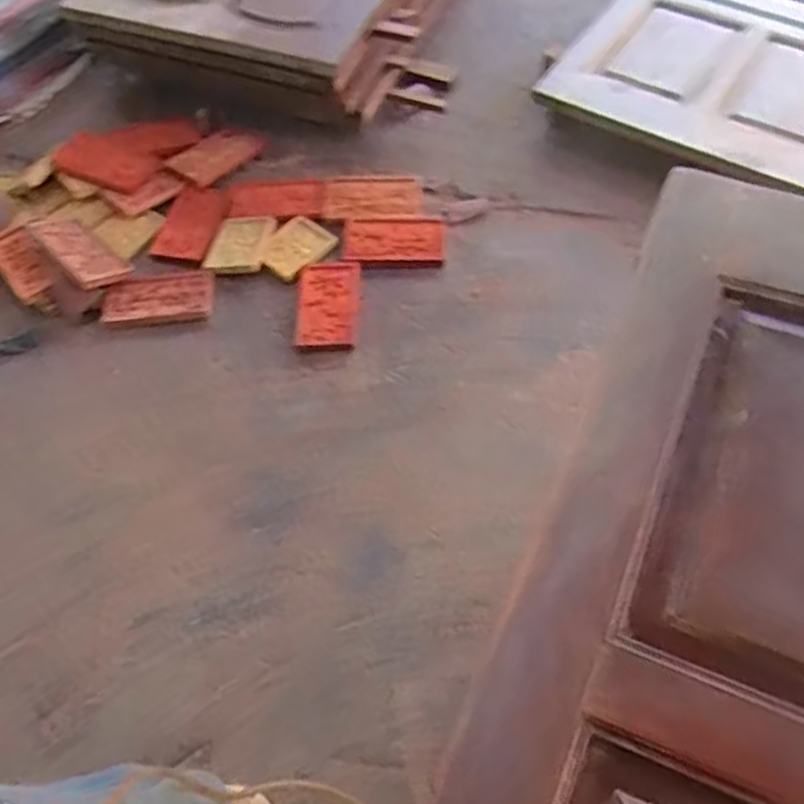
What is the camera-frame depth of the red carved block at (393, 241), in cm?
184.2
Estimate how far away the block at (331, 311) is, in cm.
175.1
